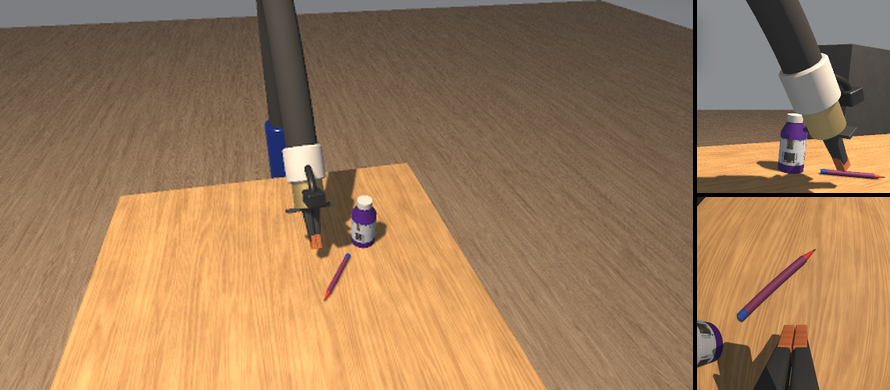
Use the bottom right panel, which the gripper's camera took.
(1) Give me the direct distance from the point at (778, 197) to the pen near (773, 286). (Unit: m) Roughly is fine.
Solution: Close to 0.18 m.
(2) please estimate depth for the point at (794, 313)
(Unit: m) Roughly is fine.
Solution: That's 0.14 m.
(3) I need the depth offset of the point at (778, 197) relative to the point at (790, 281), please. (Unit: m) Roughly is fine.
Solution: by 0.05 m
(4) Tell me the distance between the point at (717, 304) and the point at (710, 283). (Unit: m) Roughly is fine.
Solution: Estimated: 0.03 m.
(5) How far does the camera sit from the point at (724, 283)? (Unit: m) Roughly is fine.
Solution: It's roughly 0.15 m from the lens.
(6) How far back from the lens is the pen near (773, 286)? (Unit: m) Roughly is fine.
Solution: The camera is 0.14 m from the pen near (773, 286).
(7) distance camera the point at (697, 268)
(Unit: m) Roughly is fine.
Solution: About 0.16 m.
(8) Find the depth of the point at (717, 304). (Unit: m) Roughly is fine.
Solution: That's 0.14 m.
